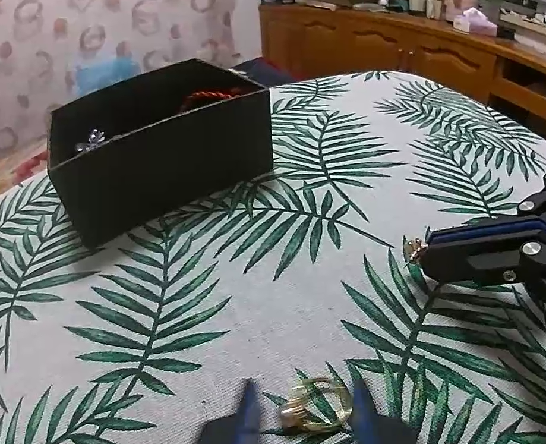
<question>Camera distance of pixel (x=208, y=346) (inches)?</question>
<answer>5.5in.</answer>
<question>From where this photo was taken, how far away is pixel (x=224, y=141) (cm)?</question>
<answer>20.7cm.</answer>
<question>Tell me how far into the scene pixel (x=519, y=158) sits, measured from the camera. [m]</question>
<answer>0.254m.</answer>
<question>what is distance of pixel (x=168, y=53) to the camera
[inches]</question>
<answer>75.1in.</answer>
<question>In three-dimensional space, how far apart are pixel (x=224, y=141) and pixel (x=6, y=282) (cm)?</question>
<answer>16.1cm.</answer>
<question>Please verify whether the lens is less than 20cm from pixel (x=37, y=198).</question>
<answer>No.</answer>
